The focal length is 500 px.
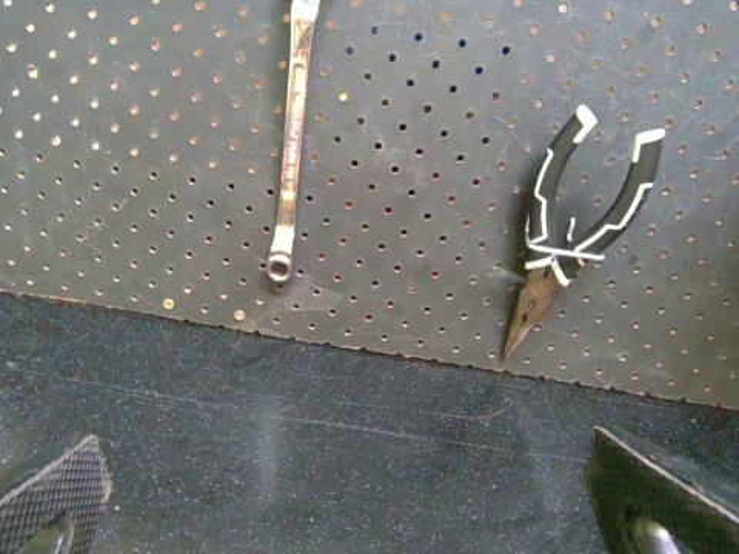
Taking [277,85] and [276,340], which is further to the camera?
[276,340]

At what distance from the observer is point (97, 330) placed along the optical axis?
1.099 feet

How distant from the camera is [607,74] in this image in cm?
29.8

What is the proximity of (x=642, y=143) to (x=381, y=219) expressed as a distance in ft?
0.493

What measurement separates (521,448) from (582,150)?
185 mm

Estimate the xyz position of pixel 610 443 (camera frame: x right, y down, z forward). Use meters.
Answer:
(0.042, 0.029, 0.091)

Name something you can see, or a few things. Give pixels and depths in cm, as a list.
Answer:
- pegboard (85,154): 31.5 cm
- wrench (291,140): 30.7 cm

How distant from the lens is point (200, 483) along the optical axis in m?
0.250

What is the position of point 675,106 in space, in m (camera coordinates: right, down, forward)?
(0.178, -0.100, 0.304)

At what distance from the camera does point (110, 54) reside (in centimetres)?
29.4

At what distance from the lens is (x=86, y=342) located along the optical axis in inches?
12.69

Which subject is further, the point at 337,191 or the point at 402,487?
the point at 337,191

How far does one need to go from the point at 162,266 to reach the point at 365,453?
0.188 meters

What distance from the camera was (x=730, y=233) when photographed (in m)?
0.330

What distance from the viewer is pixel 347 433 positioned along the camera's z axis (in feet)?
0.972

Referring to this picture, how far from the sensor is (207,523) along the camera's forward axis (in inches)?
9.18

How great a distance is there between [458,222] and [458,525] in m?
0.178

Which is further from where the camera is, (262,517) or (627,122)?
(627,122)
